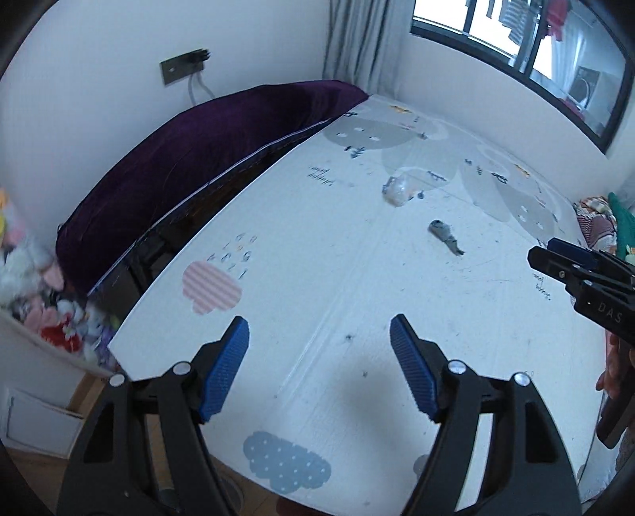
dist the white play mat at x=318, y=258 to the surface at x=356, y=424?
346mm
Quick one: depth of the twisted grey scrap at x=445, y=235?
569mm
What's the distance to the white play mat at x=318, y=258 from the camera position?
529mm
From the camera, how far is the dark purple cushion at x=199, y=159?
549mm
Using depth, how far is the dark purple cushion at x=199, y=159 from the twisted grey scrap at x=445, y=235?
676mm
